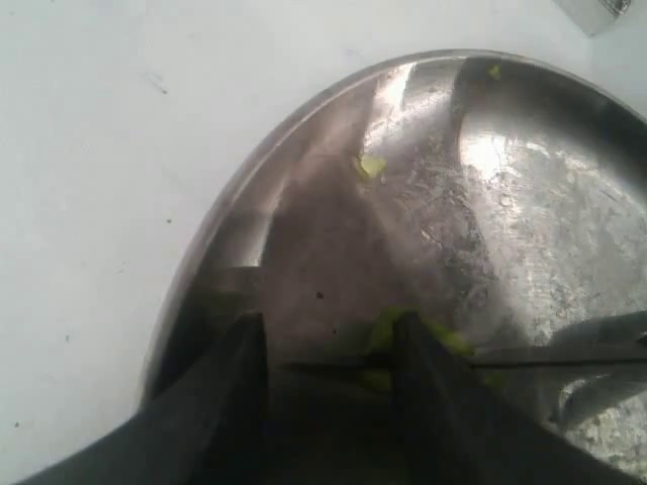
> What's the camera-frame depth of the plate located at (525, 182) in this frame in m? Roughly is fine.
0.16
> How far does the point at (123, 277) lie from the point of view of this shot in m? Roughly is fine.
0.11
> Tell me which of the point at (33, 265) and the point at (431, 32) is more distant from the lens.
point at (431, 32)
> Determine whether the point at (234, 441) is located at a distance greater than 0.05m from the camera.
yes
